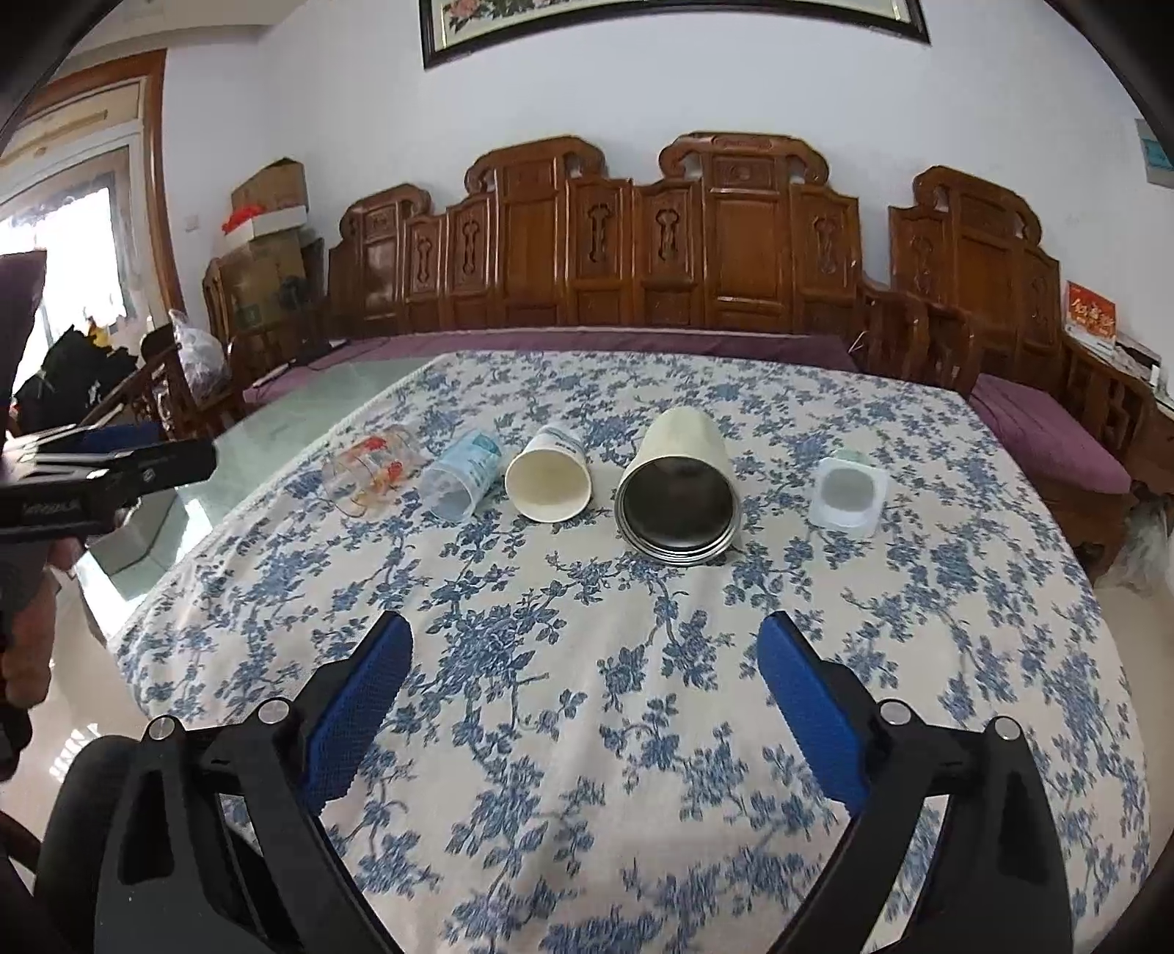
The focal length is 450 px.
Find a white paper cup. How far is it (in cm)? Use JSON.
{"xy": [548, 478], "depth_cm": 37.8}
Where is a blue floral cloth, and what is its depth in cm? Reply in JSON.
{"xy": [585, 770], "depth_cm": 21.1}
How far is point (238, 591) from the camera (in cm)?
33.6
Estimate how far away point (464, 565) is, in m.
0.356
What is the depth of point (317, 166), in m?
1.446
